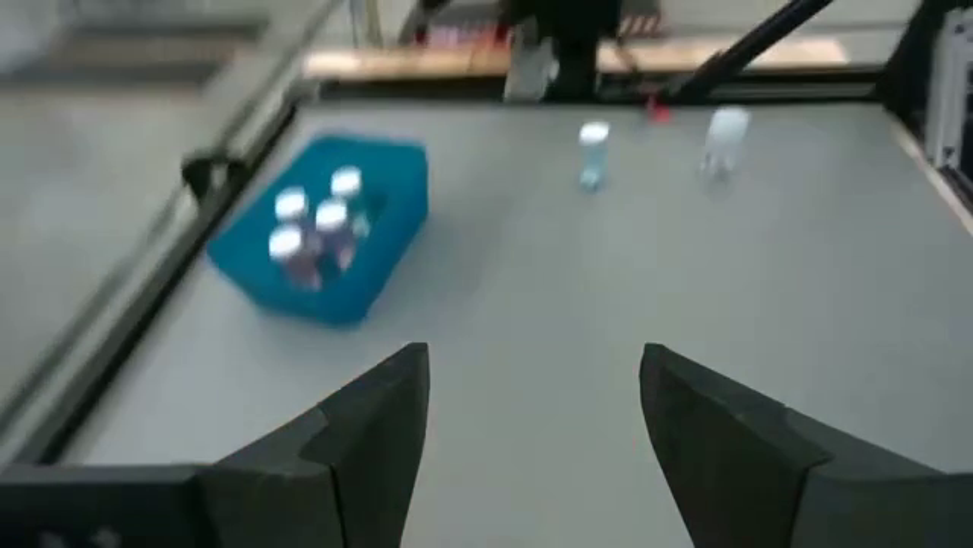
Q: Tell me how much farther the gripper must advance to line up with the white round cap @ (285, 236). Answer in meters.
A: 0.301 meters or so.
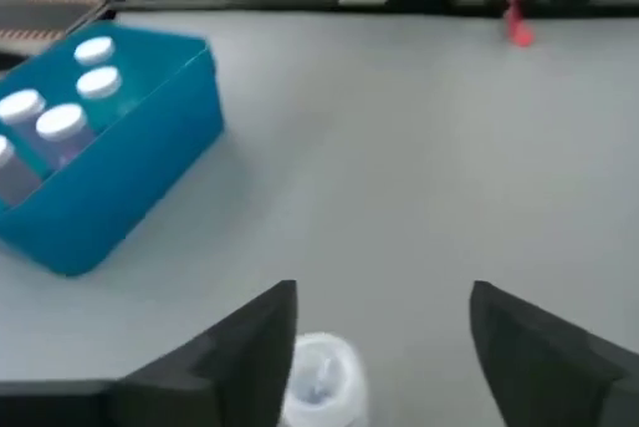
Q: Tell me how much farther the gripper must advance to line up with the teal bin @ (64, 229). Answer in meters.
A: 0.121 meters or so.
